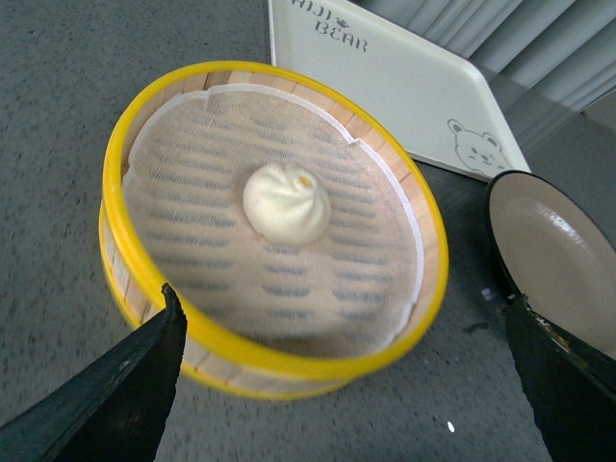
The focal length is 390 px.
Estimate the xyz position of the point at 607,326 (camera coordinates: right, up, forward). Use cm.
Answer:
(30.8, -9.3, 39.1)

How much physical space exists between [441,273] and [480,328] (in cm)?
11.3

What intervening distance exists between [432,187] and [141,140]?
0.30 m

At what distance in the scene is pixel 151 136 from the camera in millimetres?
219

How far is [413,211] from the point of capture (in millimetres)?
297

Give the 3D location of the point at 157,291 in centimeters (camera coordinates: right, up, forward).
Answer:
(-6.2, -2.3, 15.9)

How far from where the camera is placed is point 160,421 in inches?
3.40

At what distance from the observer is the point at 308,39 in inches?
18.05

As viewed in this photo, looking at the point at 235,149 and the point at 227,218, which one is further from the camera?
the point at 235,149

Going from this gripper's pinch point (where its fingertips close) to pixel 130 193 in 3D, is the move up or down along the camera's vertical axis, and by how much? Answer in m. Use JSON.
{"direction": "up", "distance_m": 0.044}

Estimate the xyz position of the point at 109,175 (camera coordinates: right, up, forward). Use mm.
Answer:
(-89, 27, 172)

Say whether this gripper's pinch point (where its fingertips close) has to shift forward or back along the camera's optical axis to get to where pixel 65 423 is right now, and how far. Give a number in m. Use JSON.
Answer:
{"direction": "back", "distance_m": 0.042}

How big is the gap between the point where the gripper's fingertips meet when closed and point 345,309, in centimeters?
14.2

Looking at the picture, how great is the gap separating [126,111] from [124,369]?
16.5cm

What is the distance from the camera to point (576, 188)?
602 mm

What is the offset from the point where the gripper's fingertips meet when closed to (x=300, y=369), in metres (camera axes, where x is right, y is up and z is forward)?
(-0.012, -0.037, 0.067)

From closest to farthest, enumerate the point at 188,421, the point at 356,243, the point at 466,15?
the point at 188,421 → the point at 356,243 → the point at 466,15

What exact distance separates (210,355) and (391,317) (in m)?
0.12

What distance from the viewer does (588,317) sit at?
391 millimetres

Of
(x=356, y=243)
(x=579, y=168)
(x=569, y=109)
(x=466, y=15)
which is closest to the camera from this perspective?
(x=356, y=243)

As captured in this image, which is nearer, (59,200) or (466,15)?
(59,200)

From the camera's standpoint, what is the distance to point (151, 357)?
8.0 cm

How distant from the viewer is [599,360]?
76 millimetres

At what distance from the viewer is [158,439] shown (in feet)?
0.28

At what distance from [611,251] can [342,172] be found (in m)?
0.35

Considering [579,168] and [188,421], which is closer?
[188,421]

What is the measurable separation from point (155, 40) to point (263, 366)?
30.5 centimetres
